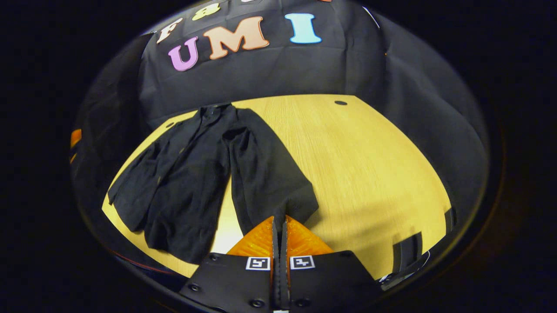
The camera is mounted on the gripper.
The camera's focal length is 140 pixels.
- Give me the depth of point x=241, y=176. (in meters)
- 0.246 m
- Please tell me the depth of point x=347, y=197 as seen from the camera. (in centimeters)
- 20.1 cm
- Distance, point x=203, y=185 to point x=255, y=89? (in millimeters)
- 704 mm
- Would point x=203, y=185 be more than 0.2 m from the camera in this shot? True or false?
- True
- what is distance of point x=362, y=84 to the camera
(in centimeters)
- 53.8 cm
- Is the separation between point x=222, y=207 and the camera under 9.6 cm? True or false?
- False
